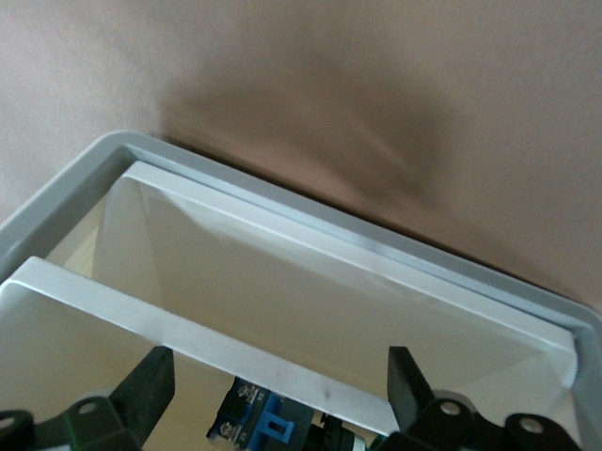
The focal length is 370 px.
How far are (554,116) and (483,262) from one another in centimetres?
8.9

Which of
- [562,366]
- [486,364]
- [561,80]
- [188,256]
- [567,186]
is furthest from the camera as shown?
[188,256]

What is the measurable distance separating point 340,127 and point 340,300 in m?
0.109

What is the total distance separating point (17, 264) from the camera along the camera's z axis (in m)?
0.154

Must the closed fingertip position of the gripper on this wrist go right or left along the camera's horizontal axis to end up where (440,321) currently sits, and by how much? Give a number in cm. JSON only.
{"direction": "right", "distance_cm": 8.7}

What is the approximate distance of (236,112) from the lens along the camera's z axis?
17.9 cm

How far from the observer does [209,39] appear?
15.6 cm

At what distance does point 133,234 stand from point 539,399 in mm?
249

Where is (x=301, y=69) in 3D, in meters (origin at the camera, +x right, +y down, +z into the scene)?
(-0.001, -0.067, 0.151)

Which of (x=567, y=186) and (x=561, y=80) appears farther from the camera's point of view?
(x=567, y=186)

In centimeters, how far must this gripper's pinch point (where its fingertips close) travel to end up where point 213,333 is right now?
3.4

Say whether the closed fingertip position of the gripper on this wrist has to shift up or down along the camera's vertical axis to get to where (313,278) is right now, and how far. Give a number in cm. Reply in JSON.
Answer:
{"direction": "up", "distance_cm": 3.3}

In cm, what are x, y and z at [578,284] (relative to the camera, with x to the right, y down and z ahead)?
(14.1, 2.8, 18.5)

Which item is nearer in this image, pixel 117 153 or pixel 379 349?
pixel 117 153

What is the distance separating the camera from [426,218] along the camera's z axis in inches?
7.39

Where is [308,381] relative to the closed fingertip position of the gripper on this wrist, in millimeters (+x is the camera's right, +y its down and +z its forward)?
(12, 1, -13)

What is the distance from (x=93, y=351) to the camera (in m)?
0.211

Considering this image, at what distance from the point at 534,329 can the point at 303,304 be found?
5.28 inches

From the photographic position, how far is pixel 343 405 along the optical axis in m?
0.147

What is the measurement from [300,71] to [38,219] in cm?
13.2

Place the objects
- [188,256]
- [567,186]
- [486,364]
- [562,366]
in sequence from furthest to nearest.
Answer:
1. [188,256]
2. [486,364]
3. [562,366]
4. [567,186]

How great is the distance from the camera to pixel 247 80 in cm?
16.3

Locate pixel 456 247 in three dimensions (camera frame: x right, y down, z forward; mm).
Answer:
(82, 10, 196)

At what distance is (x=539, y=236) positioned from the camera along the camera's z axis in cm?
17.2

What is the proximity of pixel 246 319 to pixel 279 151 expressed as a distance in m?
0.160

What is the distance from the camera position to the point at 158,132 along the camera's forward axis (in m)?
0.209
